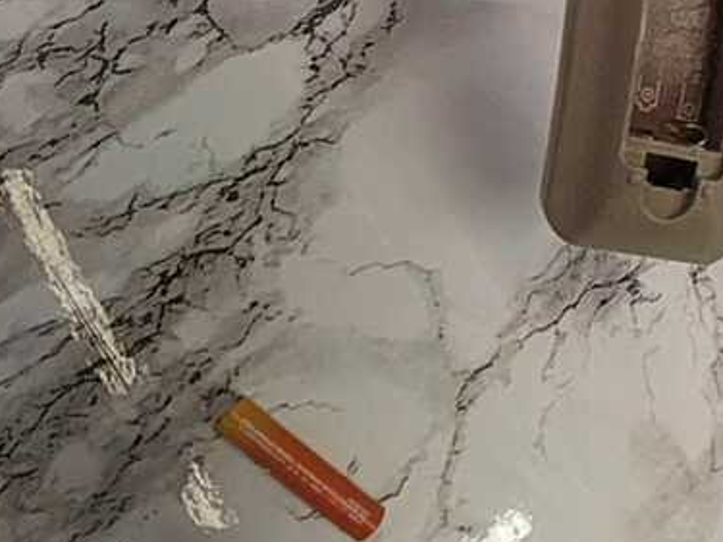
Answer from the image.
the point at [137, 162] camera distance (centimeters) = 15.0
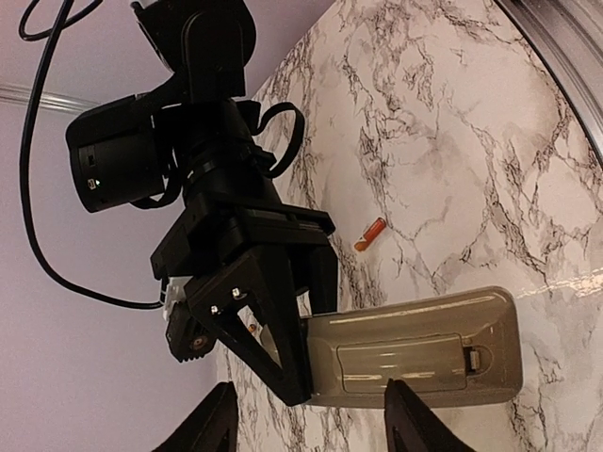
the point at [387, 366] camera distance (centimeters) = 12.3
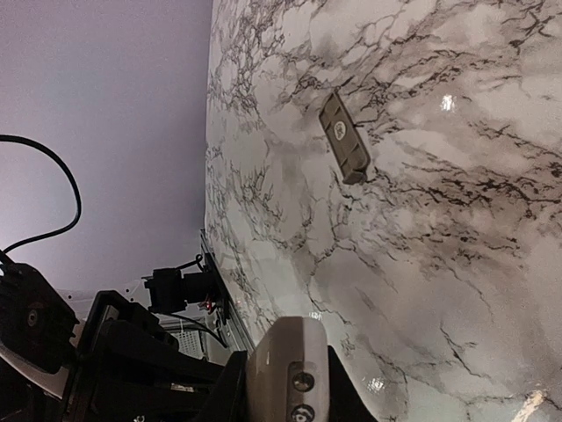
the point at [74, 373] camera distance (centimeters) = 12.8
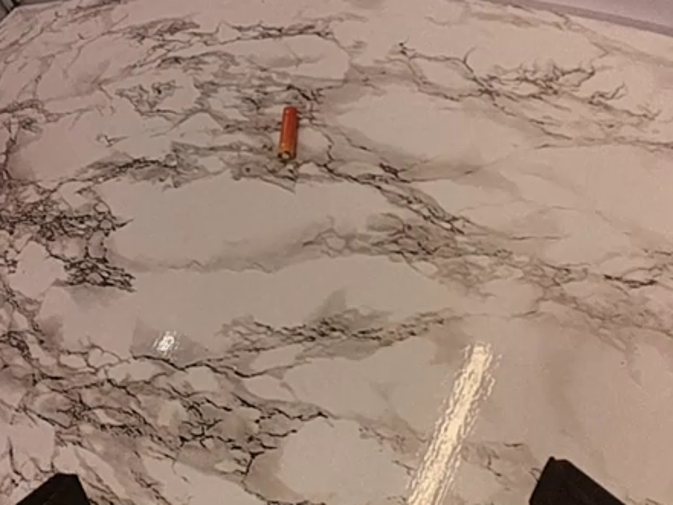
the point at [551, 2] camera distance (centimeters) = 38.6
